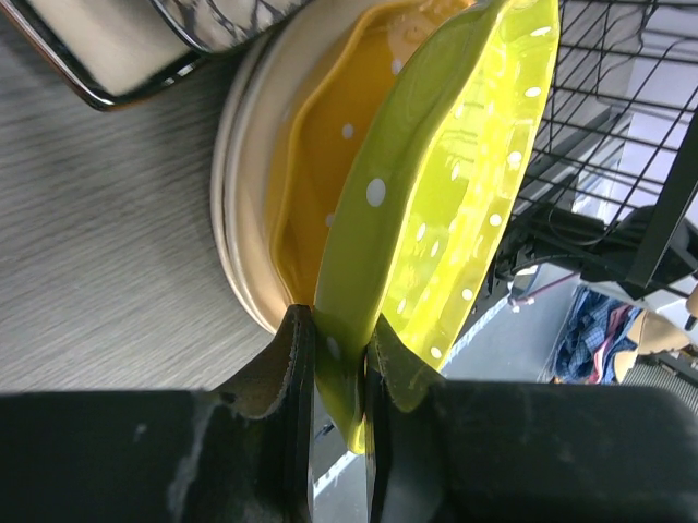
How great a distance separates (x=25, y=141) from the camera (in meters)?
0.134

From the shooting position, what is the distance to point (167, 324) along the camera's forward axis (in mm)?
195

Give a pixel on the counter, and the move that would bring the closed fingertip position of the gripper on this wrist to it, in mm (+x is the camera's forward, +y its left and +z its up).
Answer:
(98, 251), offset (13, 93, 23)

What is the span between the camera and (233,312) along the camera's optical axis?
0.221m

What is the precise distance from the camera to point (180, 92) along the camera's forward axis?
0.532 ft

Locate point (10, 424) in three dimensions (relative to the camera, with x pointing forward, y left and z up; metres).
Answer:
(0.032, 0.025, -0.012)

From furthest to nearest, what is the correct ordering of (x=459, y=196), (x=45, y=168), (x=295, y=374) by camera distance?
(x=459, y=196) → (x=45, y=168) → (x=295, y=374)

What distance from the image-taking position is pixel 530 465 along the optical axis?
0.030 meters

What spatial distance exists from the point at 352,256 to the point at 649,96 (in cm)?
70.7

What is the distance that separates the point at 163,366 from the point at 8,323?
68 millimetres

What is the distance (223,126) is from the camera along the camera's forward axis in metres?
0.168

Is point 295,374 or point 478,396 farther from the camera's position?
point 295,374

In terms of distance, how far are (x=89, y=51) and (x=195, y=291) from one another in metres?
0.113

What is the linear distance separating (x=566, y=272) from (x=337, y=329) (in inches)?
25.79

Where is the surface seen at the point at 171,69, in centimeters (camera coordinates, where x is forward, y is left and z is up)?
(12.6, 5.3, 5.8)

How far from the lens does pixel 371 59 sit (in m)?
0.170

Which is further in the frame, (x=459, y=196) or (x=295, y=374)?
(x=459, y=196)

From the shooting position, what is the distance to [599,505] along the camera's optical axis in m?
0.029
